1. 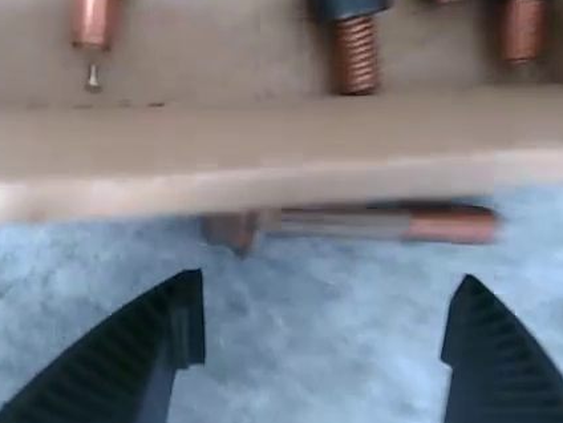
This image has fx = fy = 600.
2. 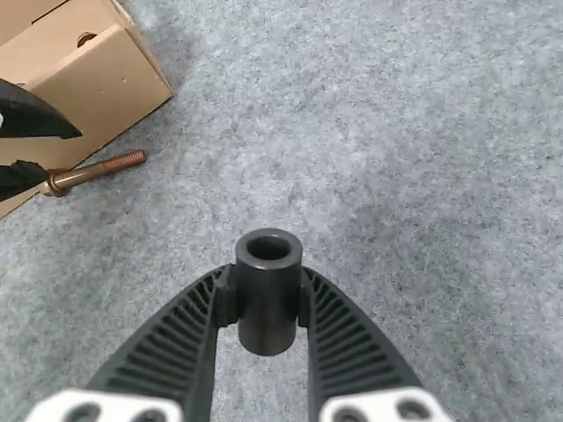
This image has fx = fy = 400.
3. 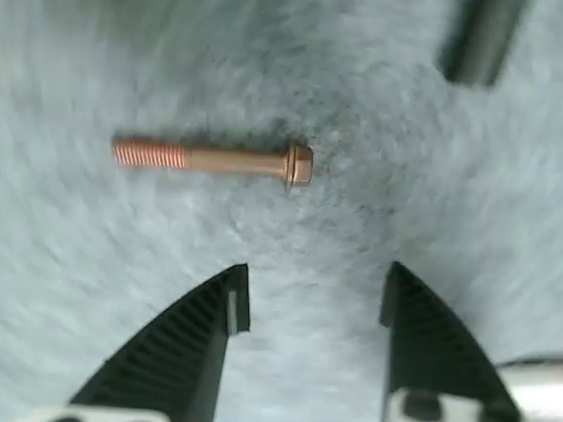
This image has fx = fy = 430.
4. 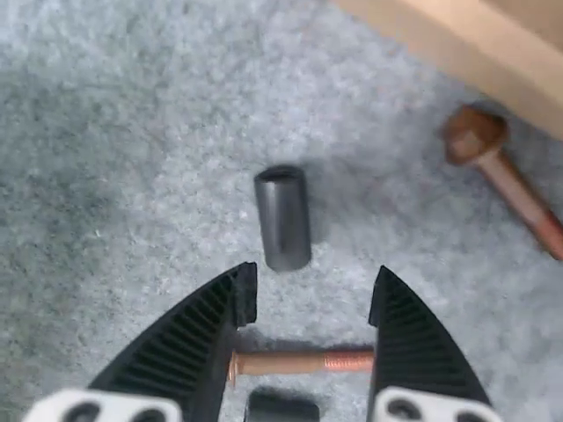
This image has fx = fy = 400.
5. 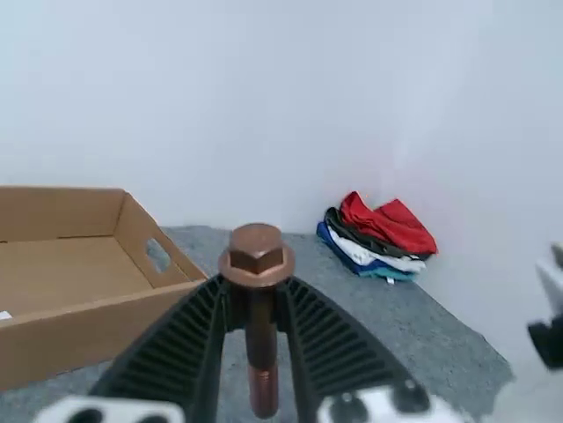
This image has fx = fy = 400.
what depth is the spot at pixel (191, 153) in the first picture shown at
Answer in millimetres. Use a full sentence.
The camera sees the spot at pixel (191, 153) in the first picture shown at a depth of 78 millimetres.
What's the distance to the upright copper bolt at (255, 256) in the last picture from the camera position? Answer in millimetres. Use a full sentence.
The estimated depth of the upright copper bolt at (255, 256) in the last picture from the camera is 110 millimetres.
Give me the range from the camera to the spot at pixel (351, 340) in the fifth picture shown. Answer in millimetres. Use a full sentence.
Measured from the camera, the spot at pixel (351, 340) in the fifth picture shown is 94 millimetres away.
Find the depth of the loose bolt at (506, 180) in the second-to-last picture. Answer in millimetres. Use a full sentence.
In camera coordinates, the loose bolt at (506, 180) in the second-to-last picture has a depth of 134 millimetres.
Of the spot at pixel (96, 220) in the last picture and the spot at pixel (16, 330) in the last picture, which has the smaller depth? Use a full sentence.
For the spot at pixel (96, 220) in the last picture versus the spot at pixel (16, 330) in the last picture, closer to the camera is the spot at pixel (16, 330) in the last picture.
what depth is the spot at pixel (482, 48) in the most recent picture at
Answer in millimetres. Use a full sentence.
Relative to the camera, the spot at pixel (482, 48) in the most recent picture sits at a depth of 708 millimetres.
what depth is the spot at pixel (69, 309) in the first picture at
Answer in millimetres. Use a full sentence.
Seen from the camera, the spot at pixel (69, 309) in the first picture lies at a depth of 138 millimetres.
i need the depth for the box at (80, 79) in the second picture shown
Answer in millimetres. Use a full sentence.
From the lens, the box at (80, 79) in the second picture shown is about 250 millimetres away.
